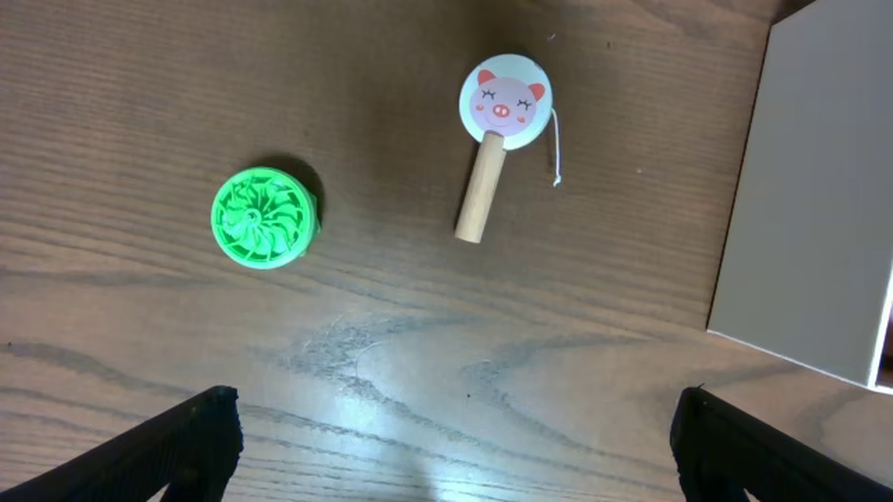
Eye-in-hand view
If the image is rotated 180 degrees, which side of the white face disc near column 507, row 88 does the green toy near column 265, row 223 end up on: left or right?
right

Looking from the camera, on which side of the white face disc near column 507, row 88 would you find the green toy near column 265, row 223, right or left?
left

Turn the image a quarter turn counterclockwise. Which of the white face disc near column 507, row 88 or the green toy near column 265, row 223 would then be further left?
the white face disc

